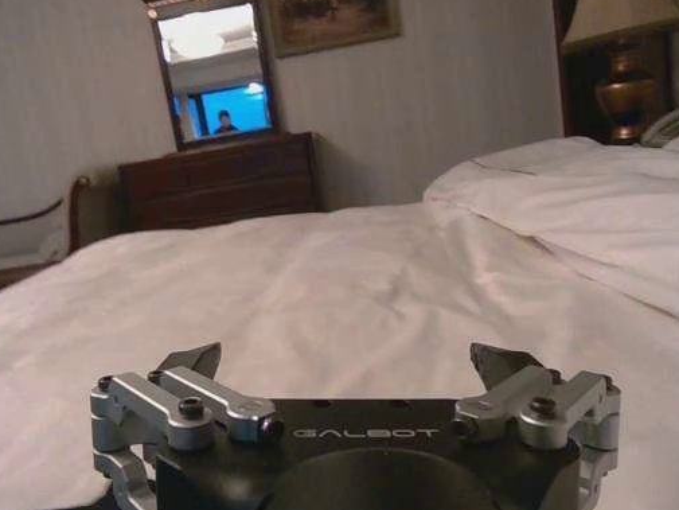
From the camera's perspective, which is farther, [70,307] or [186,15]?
[186,15]

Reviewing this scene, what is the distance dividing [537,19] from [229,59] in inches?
76.76

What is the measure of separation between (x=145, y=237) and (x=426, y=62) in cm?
245.1

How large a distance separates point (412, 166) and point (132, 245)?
2.387 m

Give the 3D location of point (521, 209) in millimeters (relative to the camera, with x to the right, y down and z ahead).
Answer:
(282, -72, 824)

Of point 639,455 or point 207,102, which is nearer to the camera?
point 639,455

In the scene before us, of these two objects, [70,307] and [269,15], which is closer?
[70,307]

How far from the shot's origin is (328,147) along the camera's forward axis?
11.295 ft

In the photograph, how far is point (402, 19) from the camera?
3.260 metres

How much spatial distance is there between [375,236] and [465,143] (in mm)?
2665

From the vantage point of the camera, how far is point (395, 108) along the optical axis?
337.8 cm

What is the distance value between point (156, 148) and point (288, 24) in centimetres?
118.9

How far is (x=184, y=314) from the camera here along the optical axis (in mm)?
690

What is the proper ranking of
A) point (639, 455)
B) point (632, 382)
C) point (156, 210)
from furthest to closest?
point (156, 210), point (632, 382), point (639, 455)

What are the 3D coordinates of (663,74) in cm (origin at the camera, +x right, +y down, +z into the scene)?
(131.9, -73.5, 214.0)

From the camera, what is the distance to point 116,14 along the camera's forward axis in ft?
10.768

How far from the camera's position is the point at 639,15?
6.200 ft

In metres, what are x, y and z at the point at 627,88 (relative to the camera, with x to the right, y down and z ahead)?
(1.117, -0.649, 2.041)

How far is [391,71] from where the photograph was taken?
333.1 cm

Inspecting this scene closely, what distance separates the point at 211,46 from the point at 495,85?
1.827 m

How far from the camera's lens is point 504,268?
2.324 ft

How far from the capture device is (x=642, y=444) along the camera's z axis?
11.95 inches

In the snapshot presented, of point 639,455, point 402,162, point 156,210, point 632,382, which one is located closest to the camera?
point 639,455
